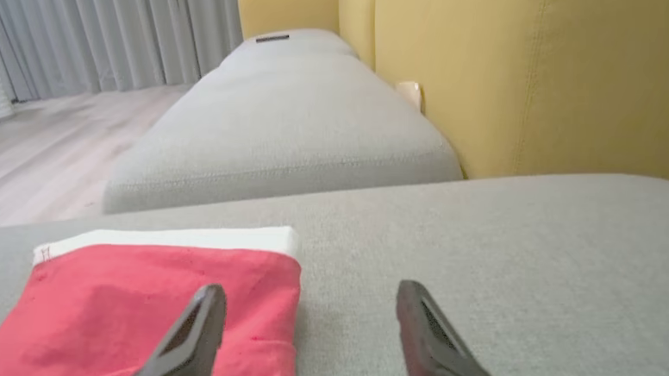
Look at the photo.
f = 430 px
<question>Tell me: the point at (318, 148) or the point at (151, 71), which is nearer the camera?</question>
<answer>The point at (318, 148)</answer>
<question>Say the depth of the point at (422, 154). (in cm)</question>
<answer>66.2 centimeters</answer>
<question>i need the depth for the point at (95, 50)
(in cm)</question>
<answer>353.9 centimeters</answer>
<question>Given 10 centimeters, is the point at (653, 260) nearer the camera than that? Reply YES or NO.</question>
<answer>NO</answer>
